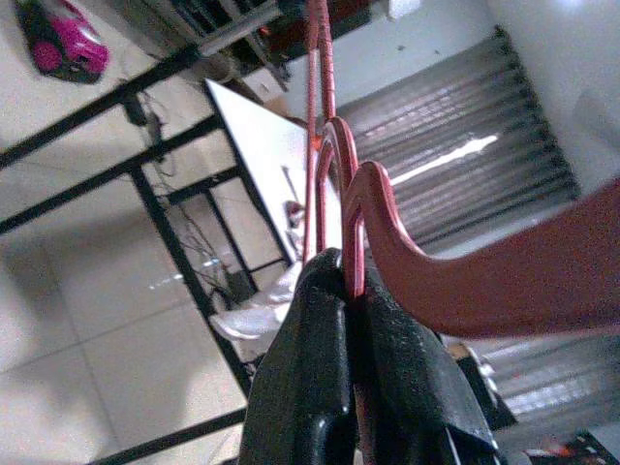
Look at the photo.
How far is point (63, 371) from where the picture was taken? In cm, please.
93.5 centimetres.

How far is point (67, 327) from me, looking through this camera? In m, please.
0.989 metres.

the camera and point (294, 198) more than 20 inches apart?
Yes.

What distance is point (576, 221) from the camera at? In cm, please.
6.8 centimetres.

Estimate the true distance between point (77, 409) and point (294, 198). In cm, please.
72.2 centimetres.

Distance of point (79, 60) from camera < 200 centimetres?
Yes.

